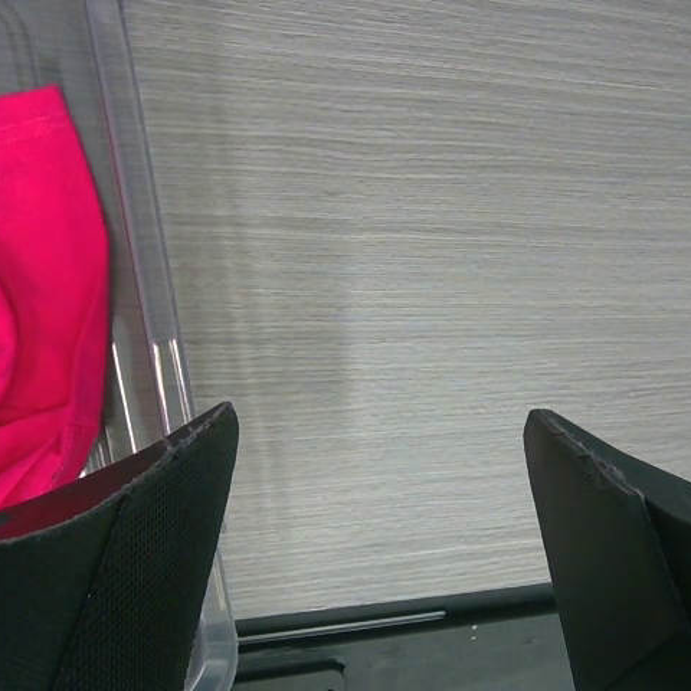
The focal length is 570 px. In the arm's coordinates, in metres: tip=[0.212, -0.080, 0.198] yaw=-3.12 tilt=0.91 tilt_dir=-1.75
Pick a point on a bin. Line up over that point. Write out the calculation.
Bin: pixel (138, 287)
Spot straight below the gripper: (312, 382)
Offset right in the image: about -0.093 m
Offset up in the image: about 0.053 m
Image right, in the arm's axes = (cos(yaw), sin(yaw)) = (cos(-3.12), sin(-3.12)) = (-1.000, -0.022)
Image up, in the arm's axes = (-sin(yaw), cos(yaw)) = (0.022, -1.000)
Move = offset right * image right + offset up * image up = -0.093 * (-1.000, -0.022) + 0.053 * (0.022, -1.000) = (0.094, -0.051) m
New position = tip + move = (0.212, -0.080) + (0.094, -0.051) = (0.306, -0.131) m
Length of the move = sqrt(0.094^2 + (-0.051)^2) = 0.107 m
Lined up before moving (within 0.02 m)? 0.107 >= 0.02, so no
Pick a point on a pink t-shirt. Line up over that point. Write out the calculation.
Pink t-shirt: pixel (10, 287)
Spot straight below the gripper: (312, 382)
Offset right in the image: about -0.150 m
Offset up in the image: about 0.050 m
Image right, in the arm's axes = (cos(yaw), sin(yaw)) = (cos(-3.12), sin(-3.12)) = (-1.000, -0.022)
Image up, in the arm's axes = (-sin(yaw), cos(yaw)) = (0.022, -1.000)
Move = offset right * image right + offset up * image up = -0.150 * (-1.000, -0.022) + 0.050 * (0.022, -1.000) = (0.151, -0.047) m
New position = tip + move = (0.212, -0.080) + (0.151, -0.047) = (0.363, -0.127) m
Length of the move = sqrt(0.151^2 + (-0.047)^2) = 0.158 m
Lined up before moving (within 0.02 m)? 0.158 >= 0.02, so no
